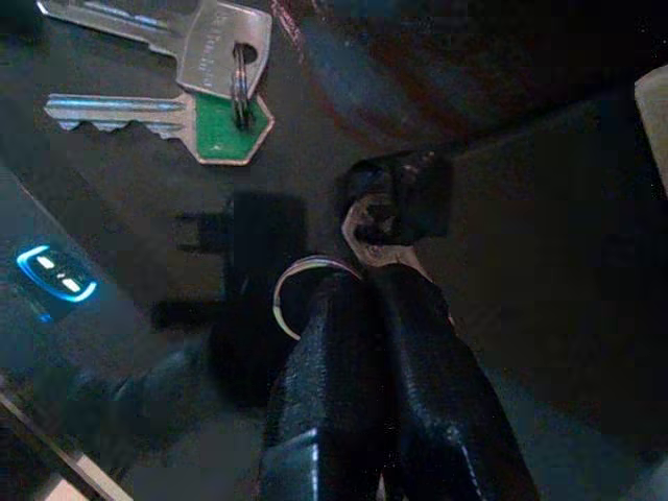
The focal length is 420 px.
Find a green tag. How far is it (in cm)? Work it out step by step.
Position in the image: (221, 141)
Edges: (196, 128), (267, 132)
Size in pixels = √((267 − 196)² + (132 − 128)²) = 71 px
Real size ≈ 1.7 cm
Distance from the camera = focal length × real size ÷ size in pixels = 420 × 1.7 ÷ 71 = 10.1 cm
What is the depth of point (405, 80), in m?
0.116
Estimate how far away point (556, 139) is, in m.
0.125
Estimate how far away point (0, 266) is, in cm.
10.4
